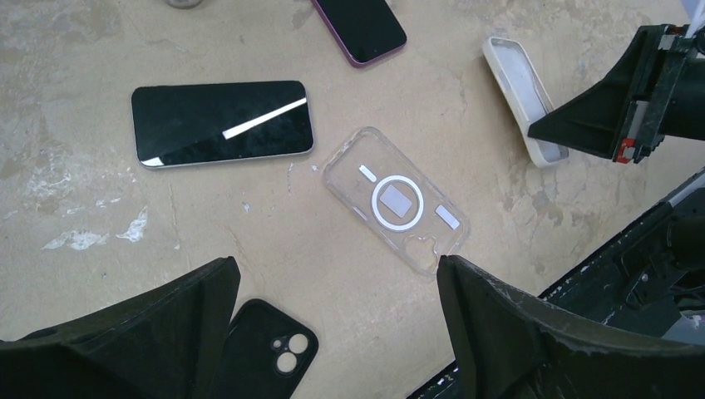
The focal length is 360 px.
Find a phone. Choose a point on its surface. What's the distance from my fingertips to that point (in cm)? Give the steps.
Where the fingertips would meet: pixel (338, 263), depth ~ 14.8 cm
Phone: pixel (221, 122), depth ~ 30.8 cm
Forward = object depth - fingertip depth = 30.8 - 14.8 = 16.0 cm
Right of the fingertips ~ -11.0 cm
Down from the fingertips ~ -9.4 cm
Total distance = sqrt(forward**2 + right**2 + down**2) = sqrt(16.0**2 + (-11.0)**2 + (-9.4)**2) = 21.6 cm
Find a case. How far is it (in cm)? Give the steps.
Pixel: (373, 178)
Edge pixels: (371, 229), (422, 174)
Span in the image = sqrt((422 - 371)**2 + (229 - 174)**2) = 75 px
Physical span ~ 7.8 cm
Distance = focal length * physical span / span in the image = 360 * 7.8 / 75 = 37.4 cm
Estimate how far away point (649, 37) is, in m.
0.26
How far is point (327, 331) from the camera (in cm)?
31.8
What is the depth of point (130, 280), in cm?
27.8
